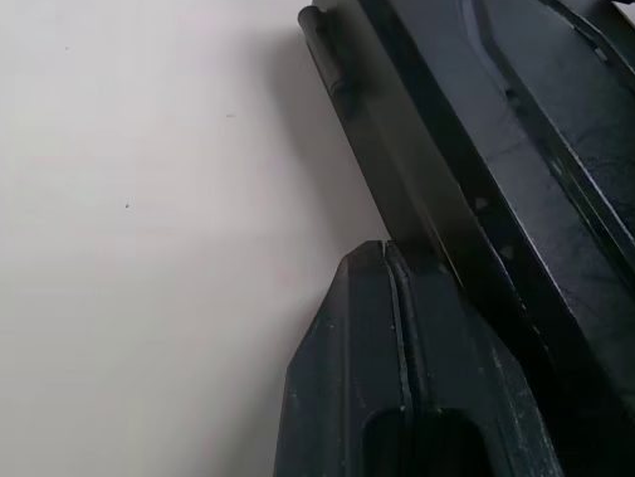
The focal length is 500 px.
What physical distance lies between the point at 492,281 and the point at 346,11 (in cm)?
7.0

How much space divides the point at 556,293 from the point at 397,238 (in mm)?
37

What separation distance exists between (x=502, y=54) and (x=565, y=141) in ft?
0.081

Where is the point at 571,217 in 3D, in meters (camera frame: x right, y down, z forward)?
(0.041, -0.003, 0.078)

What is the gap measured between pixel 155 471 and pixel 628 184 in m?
0.092

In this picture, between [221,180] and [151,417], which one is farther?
[221,180]

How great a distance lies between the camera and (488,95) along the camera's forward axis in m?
0.091

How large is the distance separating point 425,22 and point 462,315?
6.5 cm

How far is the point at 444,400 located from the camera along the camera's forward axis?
57 mm

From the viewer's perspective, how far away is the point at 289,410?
0.195 ft

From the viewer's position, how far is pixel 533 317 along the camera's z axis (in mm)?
71

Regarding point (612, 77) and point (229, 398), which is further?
point (612, 77)

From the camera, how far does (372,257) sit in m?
0.082

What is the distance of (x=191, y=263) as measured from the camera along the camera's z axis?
94 millimetres

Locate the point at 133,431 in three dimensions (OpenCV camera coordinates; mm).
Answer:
(-28, 30, 79)

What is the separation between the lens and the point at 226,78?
4.74 inches

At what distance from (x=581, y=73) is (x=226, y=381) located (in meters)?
0.095

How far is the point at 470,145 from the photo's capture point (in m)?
0.083

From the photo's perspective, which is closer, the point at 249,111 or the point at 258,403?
the point at 258,403

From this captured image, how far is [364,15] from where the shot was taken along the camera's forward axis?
103 millimetres

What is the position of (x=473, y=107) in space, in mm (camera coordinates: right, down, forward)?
(28, -24, 88)
